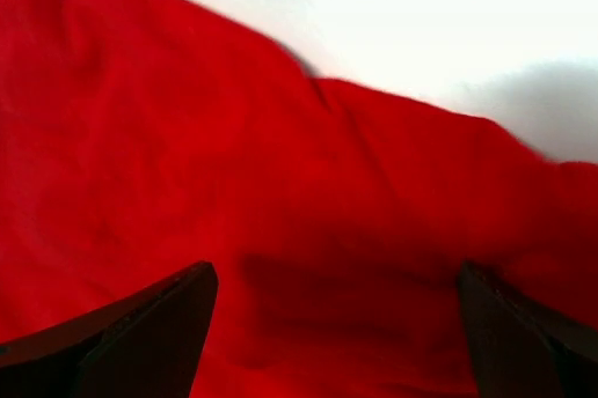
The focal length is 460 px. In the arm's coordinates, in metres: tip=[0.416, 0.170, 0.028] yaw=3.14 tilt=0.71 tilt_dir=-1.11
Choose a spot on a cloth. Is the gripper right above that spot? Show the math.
Cloth: at (159, 140)
Where the gripper would land: (345, 266)
Gap right in the image ≈ -0.075 m
Gap up in the image ≈ 0.040 m
Image right, in the arm's axes = (cos(yaw), sin(yaw)) = (cos(3.14), sin(3.14)) = (-1.000, 0.002)
Image up, in the arm's axes = (-sin(yaw), cos(yaw)) = (-0.002, -1.000)
Move = gap right × image right + gap up × image up = -0.075 × (-1.000, 0.002) + 0.040 × (-0.002, -1.000) = (0.075, -0.040) m
Target = tip + move = (0.416, 0.170) + (0.075, -0.040) = (0.491, 0.130) m
Distance to move = √(0.075² + (-0.040)²) = 0.085 m
Lined up (within 0.02 m)? 0.085 ≥ 0.02, so no
